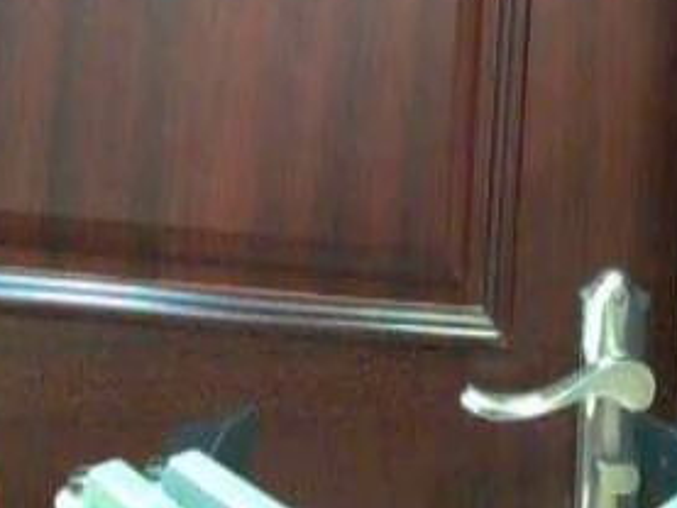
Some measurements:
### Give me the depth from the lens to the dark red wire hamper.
No dark red wire hamper in view, so I can't say.

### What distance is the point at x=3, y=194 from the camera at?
It's about 52.5 cm away.

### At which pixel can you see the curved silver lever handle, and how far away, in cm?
x=570, y=391, 48.8 cm

